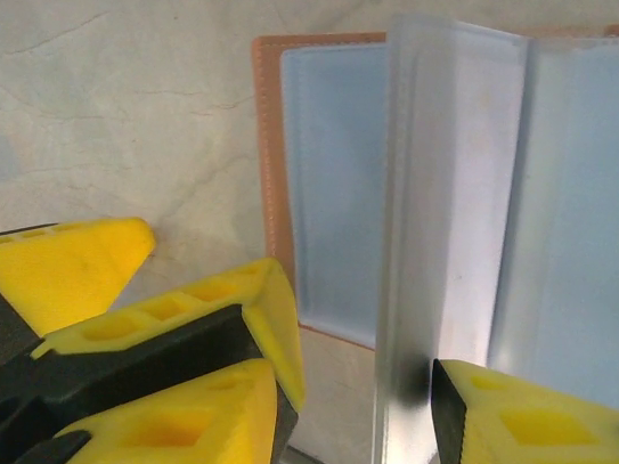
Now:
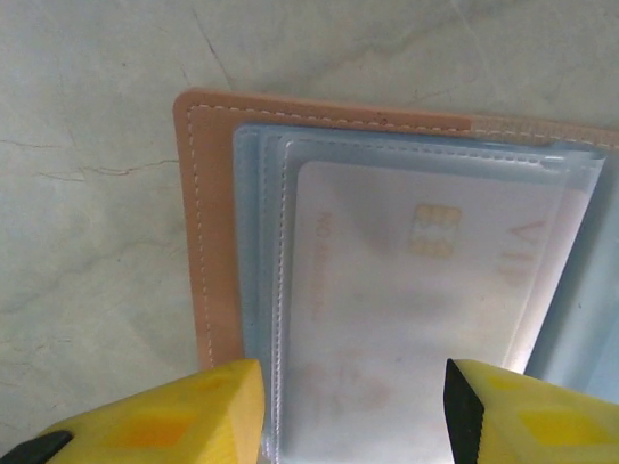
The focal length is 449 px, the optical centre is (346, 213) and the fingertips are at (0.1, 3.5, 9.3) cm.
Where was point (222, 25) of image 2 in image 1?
[285, 0]
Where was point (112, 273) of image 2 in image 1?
[223, 182]
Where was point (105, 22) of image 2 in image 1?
[229, 10]
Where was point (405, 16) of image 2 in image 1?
out of view
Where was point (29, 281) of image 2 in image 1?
[180, 191]
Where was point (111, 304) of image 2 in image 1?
[221, 208]
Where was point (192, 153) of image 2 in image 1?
[260, 80]
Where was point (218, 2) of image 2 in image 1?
out of view
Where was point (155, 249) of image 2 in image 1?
[247, 162]
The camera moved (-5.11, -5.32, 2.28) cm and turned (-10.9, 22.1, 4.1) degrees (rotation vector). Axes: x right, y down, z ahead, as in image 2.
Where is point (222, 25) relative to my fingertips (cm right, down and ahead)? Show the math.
In image 1: (285, 0)
Lens distortion: small
Without the rotation = (285, 0) rotated by (10.9, -22.1, -4.1) degrees = (40, -151)
Parallax in x = 40 - 222 = -182 px
Pixels from centre = 40 - 346 = -306 px
Depth = (focal length × move right - pixels from centre × move ahead) / parallax = (449 × (-5.11) - (-306) × 2.28) / (-182) = (-2294.39 - (-697.68)) / (-182) = -1596.71 / (-182) = 8.8 cm
Right of the camera = (x - centre x) × depth / focal length = (222 - 346) × 8.8 / 449 = -2.4 cm
Down from the camera = (y - centre y) × depth / focal length = (25 - 213) × 8.8 / 449 = -3.7 cm
Offset = (right, down, depth) - fingertips = (-2.4, -3.7, 8.8) - (0.1, 3.5, 9.3) = (-2.5, -7.2, -0.5) cm
Between the fingers? no
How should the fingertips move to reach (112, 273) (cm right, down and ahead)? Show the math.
In image 1: (223, 182)
Lens distortion: small
Without the rotation = (223, 182) rotated by (10.9, -22.1, -4.1) degrees = (-13, 95)
Parallax in y = 95 - 273 = -178 px
Pixels from centre = 95 - 213 = -118 px
Depth = (focal length × move down - pixels from centre × move ahead) / parallax = (449 × (-5.32) - (-118) × 2.28) / (-178) = (-2388.68 - (-269.04)) / (-178) = -2119.64 / (-178) = 11.9 cm
Right of the camera = (x - centre x) × depth / focal length = (112 - 346) × 11.9 / 449 = -6.2 cm
Down from the camera = (y - centre y) × depth / focal length = (273 - 213) × 11.9 / 449 = 1.6 cm
Offset = (right, down, depth) - fingertips = (-6.2, 1.6, 11.9) - (0.1, 3.5, 9.3) = (-6.3, -1.9, 2.6) cm
Between the fingers? no
